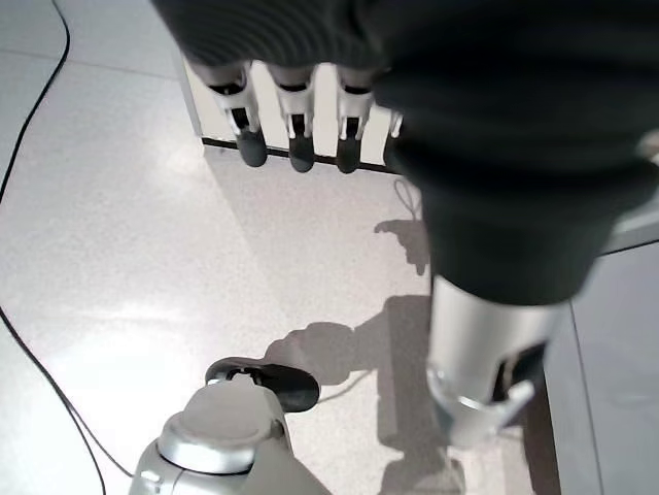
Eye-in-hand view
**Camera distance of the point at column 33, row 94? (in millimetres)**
633 mm

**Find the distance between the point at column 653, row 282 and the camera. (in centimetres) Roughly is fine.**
39 cm

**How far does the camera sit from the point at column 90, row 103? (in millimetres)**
645 mm

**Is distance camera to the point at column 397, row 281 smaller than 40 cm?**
No

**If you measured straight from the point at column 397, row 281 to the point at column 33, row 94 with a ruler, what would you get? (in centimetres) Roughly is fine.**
82 cm

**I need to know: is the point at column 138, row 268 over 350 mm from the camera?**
Yes

